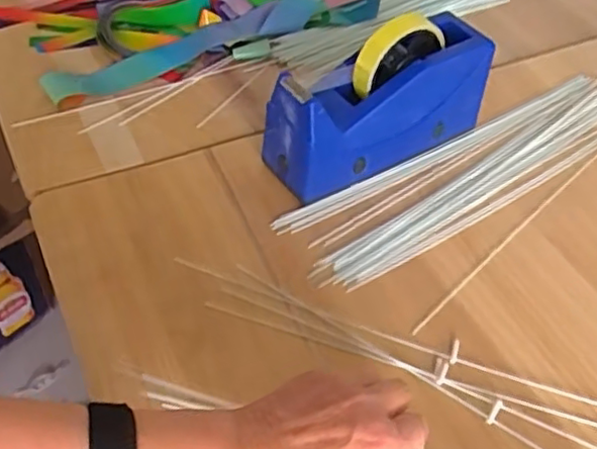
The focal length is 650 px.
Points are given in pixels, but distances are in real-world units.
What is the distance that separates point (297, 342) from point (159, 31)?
41.9 cm

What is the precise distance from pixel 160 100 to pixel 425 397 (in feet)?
1.261

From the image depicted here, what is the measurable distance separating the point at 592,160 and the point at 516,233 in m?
0.135

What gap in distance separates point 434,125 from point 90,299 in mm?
324

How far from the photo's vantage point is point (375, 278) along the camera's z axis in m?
0.496

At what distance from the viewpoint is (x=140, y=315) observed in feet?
1.501

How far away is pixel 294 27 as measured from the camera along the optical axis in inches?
28.16

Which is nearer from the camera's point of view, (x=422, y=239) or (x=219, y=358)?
(x=219, y=358)

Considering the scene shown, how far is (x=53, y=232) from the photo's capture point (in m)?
0.513

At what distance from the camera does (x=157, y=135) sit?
60.1 cm

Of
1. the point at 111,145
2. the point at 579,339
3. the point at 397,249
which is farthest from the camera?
the point at 111,145

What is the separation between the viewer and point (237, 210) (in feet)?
1.756

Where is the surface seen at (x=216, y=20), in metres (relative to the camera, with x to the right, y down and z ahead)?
(-0.089, -0.221, 0.714)

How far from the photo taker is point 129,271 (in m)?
0.487

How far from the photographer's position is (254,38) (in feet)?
2.279

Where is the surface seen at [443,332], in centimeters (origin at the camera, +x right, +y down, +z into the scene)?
(10.6, 7.9, 46.6)

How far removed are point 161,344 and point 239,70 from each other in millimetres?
333

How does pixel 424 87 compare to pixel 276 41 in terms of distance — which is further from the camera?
pixel 276 41

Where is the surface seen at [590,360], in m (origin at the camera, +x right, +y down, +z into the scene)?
(0.210, 0.098, 0.454)

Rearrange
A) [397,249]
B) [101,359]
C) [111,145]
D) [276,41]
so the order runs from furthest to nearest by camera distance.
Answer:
1. [276,41]
2. [111,145]
3. [397,249]
4. [101,359]

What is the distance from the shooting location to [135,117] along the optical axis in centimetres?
61.7

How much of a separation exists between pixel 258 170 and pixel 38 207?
0.182 metres
